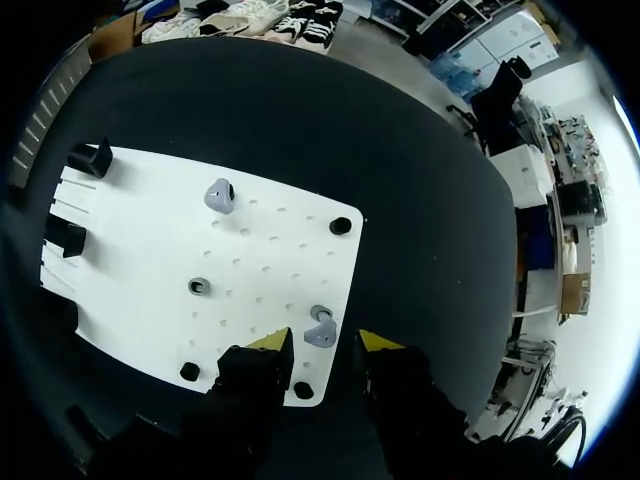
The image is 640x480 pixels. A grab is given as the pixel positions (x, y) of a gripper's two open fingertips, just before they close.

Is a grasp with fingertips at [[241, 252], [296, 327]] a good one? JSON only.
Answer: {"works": false, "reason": "finger_hits_object"}

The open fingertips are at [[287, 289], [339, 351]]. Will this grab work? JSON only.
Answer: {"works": true}

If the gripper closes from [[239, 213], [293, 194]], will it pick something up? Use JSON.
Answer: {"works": false, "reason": "finger_hits_object"}

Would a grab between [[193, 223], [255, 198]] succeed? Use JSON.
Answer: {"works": true}

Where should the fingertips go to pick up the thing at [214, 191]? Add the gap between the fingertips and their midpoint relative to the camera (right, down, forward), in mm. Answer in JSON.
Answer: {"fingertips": [[185, 215], [262, 201]], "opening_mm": 50, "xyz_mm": [-62, -26, 116]}

